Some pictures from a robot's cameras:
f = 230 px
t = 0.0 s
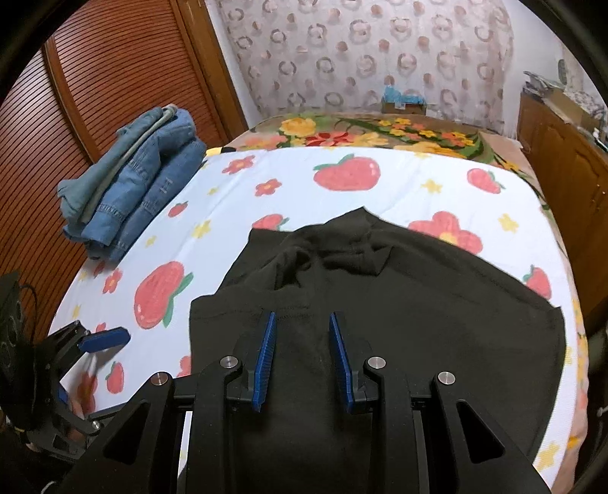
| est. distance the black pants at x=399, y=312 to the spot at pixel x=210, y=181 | 11.1 inches. |
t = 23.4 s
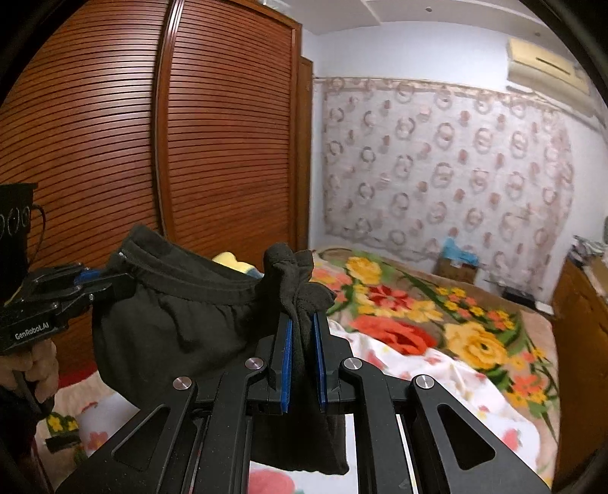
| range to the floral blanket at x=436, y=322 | 32.7 inches. |
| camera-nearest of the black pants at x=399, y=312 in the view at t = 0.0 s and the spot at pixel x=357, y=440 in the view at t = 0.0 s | The spot at pixel x=357, y=440 in the view at t = 0.0 s. |
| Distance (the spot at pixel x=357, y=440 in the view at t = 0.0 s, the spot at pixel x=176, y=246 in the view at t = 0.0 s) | 9.4 inches. |
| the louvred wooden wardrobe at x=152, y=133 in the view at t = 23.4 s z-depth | 22.7 inches. |
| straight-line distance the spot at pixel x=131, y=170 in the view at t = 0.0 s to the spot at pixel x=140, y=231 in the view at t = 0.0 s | 3.3 inches. |
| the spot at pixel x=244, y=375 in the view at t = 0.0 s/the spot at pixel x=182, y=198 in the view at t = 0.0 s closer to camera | The spot at pixel x=244, y=375 in the view at t = 0.0 s. |
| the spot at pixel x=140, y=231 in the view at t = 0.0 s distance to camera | 10.3 inches. |
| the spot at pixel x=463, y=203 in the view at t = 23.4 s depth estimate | 57.4 inches. |
